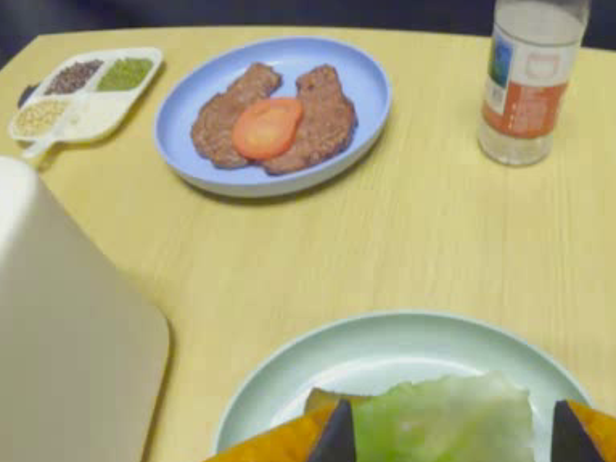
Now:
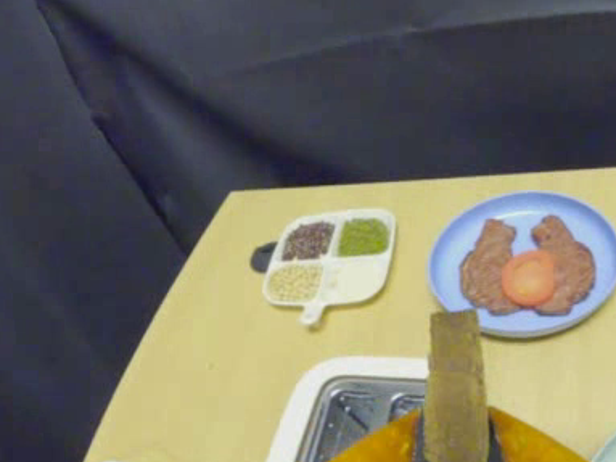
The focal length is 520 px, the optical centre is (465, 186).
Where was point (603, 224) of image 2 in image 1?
[380, 78]
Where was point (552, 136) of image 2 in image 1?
[374, 4]
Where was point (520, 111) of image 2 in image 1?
out of view
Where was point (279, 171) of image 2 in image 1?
[93, 26]
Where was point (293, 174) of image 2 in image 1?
[105, 29]
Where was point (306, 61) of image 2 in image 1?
out of view
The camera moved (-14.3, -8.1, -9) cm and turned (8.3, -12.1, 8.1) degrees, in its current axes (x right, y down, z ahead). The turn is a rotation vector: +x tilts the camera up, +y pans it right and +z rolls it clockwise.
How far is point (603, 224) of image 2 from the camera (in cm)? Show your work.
In image 1: (380, 78)
Lens distortion: too large to triangulate
Depth ≈ 56.3 cm
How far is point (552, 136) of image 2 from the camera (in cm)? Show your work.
In image 1: (374, 4)
Lens distortion: too large to triangulate
Depth ≈ 77.5 cm
